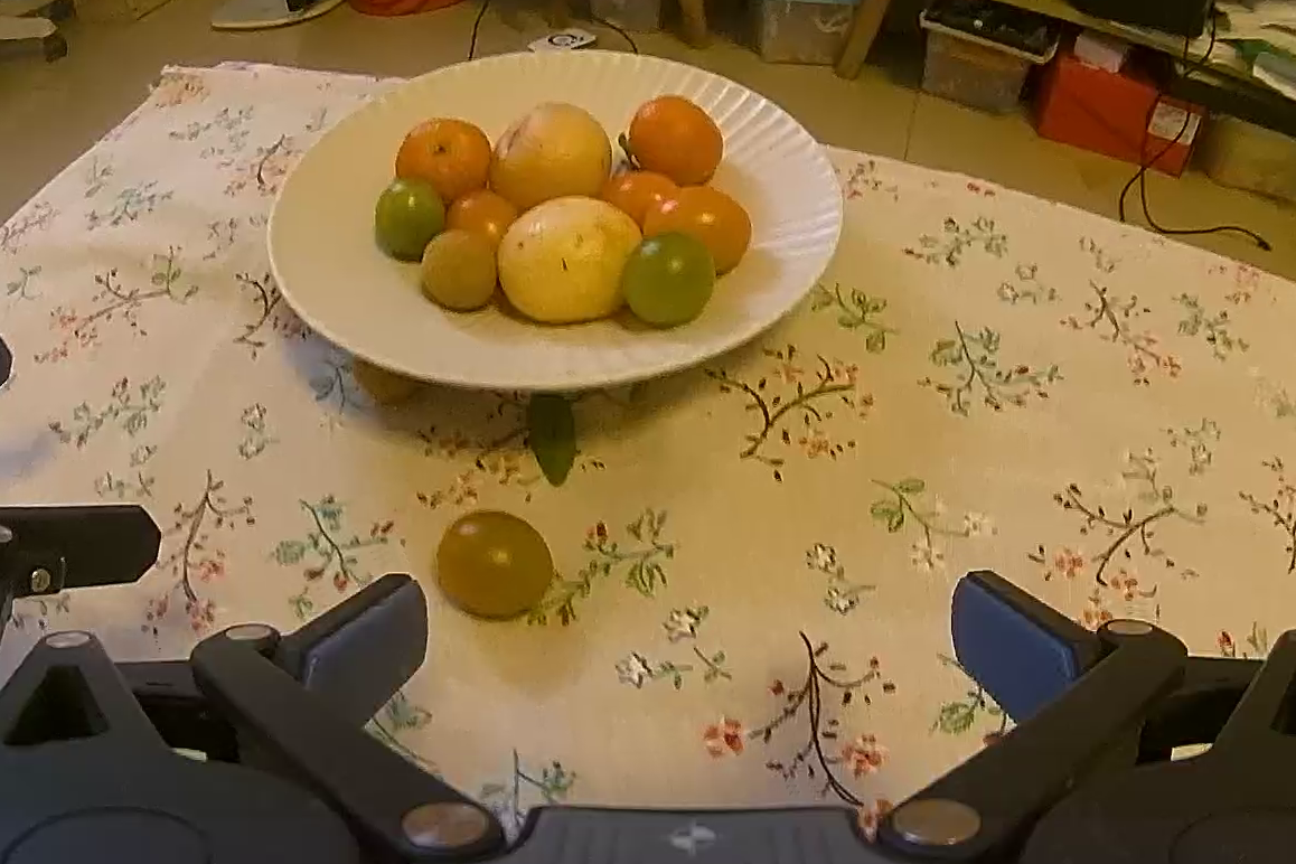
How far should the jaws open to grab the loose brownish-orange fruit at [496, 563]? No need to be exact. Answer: 3 centimetres
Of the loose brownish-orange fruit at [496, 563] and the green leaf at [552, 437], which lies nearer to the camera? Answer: the loose brownish-orange fruit
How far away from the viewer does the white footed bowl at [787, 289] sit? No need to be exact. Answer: 26 centimetres
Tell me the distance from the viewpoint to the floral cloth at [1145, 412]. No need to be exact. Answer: 27 centimetres
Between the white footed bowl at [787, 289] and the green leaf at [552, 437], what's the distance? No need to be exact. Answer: 9 centimetres
